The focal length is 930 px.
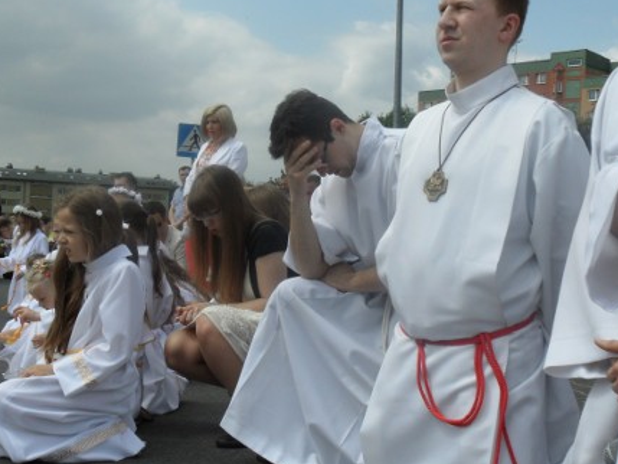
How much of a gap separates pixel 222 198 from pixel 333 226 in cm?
116

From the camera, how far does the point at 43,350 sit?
4.91 meters

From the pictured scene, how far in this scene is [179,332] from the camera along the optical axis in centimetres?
494

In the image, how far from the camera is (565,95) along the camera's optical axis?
231ft

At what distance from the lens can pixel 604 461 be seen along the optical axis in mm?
1642

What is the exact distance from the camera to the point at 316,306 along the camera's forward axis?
12.9 ft

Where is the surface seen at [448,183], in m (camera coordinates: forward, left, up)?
(2.50, -0.38, 0.13)

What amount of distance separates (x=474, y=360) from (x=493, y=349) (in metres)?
0.06

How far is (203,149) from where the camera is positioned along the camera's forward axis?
7.61m

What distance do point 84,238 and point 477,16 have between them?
276 centimetres

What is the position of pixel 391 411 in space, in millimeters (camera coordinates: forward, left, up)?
(2551, -225, -491)

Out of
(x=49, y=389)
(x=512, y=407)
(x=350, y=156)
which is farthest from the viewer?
(x=49, y=389)

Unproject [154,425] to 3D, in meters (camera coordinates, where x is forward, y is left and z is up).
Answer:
(5.28, 0.87, -1.10)

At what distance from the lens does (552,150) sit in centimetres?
247

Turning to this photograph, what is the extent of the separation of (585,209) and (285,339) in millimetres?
2442

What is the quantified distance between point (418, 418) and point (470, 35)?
106 centimetres

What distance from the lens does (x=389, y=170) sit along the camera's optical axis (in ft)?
12.0

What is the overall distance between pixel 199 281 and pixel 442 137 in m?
2.73

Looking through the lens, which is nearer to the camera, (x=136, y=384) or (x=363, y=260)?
(x=363, y=260)

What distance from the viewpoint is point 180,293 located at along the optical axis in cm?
600

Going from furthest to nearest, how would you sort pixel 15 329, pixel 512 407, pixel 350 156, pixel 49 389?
1. pixel 15 329
2. pixel 49 389
3. pixel 350 156
4. pixel 512 407

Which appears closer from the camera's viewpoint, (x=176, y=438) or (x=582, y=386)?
(x=176, y=438)
